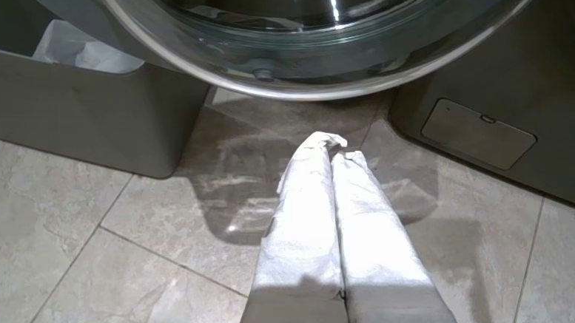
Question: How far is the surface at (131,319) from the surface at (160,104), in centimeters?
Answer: about 33.2 cm

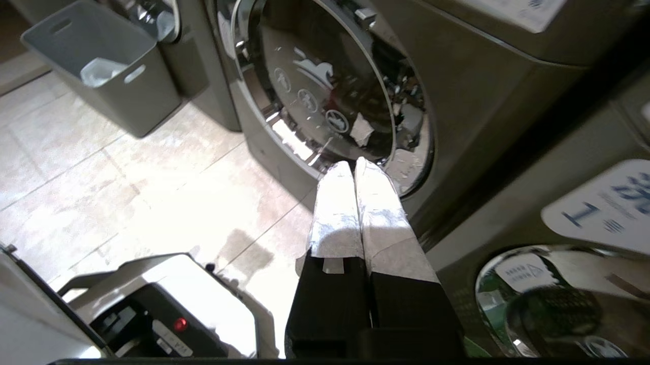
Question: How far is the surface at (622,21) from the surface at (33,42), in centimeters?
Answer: about 152.2 cm

